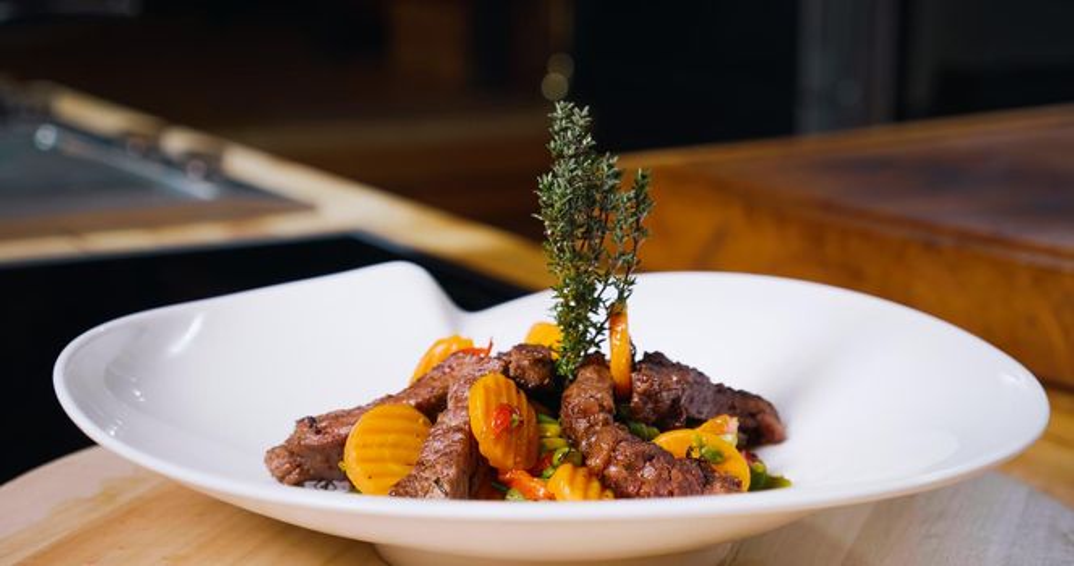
Prompt: Does the seared meat piece located at <337, 424> measure less than 10 mm from side to side? Yes or no?
Response: No

Prompt: Please determine how far apart the crinkle-cut carrot slice located at <384, 447> and the plate rim located at <539, 511> are.
Response: 98 mm

Prompt: What width must the gripper clear to close on the green herb garnish located at <589, 235>?
Response: 29 mm

Prompt: What's the end-to-end length of the green herb garnish located at <589, 235>?
Response: 81 mm

Prompt: how wide the crinkle-cut carrot slice located at <384, 447> is?
Response: 29 mm

